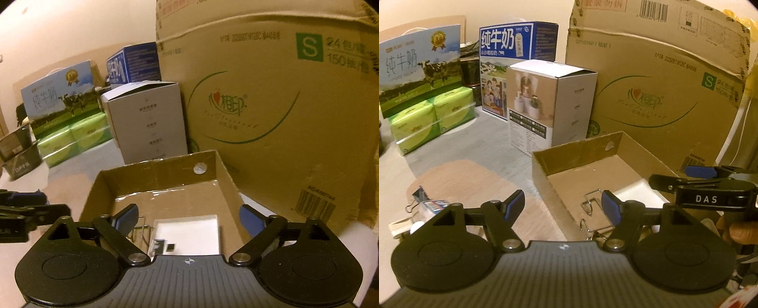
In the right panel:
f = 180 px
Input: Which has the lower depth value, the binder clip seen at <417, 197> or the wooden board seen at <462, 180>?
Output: binder clip
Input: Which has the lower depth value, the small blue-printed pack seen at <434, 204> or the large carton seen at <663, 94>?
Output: small blue-printed pack
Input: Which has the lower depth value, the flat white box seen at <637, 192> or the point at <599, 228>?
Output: point at <599, 228>
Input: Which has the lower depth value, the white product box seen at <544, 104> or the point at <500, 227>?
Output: point at <500, 227>
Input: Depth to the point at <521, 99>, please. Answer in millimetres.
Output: 313
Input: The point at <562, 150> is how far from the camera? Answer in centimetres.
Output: 31
